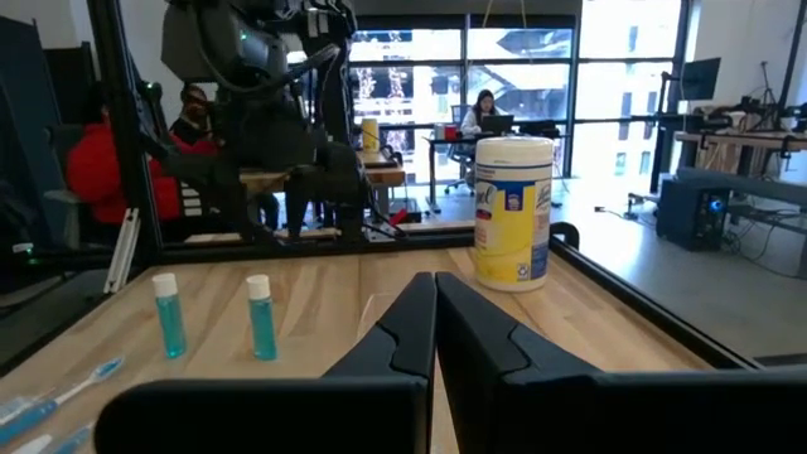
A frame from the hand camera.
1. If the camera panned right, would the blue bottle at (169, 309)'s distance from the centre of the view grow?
yes
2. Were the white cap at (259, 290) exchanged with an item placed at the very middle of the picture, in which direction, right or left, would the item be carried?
left
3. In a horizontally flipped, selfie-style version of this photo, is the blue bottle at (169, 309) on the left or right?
right
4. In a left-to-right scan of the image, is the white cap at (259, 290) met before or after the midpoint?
before
